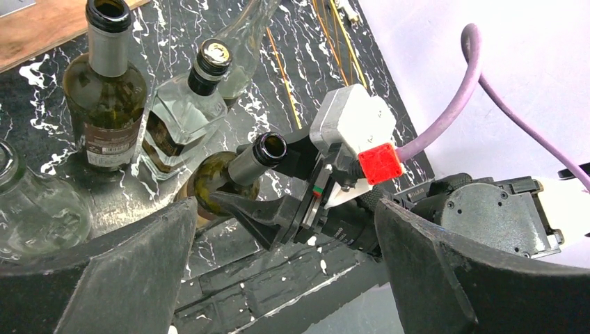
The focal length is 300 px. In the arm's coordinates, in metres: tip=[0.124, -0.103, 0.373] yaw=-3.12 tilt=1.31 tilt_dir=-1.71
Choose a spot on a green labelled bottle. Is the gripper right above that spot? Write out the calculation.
Green labelled bottle: at (228, 173)
Where the gripper would land: (160, 262)
Error right in the image ≈ 0.017 m
Error up in the image ≈ 0.069 m
Image right, in the arm's axes = (cos(yaw), sin(yaw)) = (cos(-3.12), sin(-3.12)) = (-1.000, -0.022)
Image up, in the arm's axes = (-sin(yaw), cos(yaw)) = (0.022, -1.000)
Move = error right · image right + error up · image up = 0.017 · (-1.000, -0.022) + 0.069 · (0.022, -1.000) = (-0.015, -0.069) m
New position = tip + move = (0.124, -0.103) + (-0.015, -0.069) = (0.109, -0.172) m
Length of the move = √((-0.015)² + (-0.069)²) = 0.071 m
Lined up (within 0.02 m)? 0.071 ≥ 0.02, so no
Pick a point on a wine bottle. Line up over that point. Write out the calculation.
Wine bottle: at (105, 90)
Where the gripper would land: (160, 262)
Error right in the image ≈ -0.102 m
Error up in the image ≈ 0.134 m
Image right, in the arm's axes = (cos(yaw), sin(yaw)) = (cos(-3.12), sin(-3.12)) = (-1.000, -0.022)
Image up, in the arm's axes = (-sin(yaw), cos(yaw)) = (0.022, -1.000)
Move = error right · image right + error up · image up = -0.102 · (-1.000, -0.022) + 0.134 · (0.022, -1.000) = (0.105, -0.132) m
New position = tip + move = (0.124, -0.103) + (0.105, -0.132) = (0.229, -0.235) m
Length of the move = √(0.105² + (-0.132)²) = 0.169 m
Lined up before the move (within 0.02 m)? 0.169 ≥ 0.02, so no
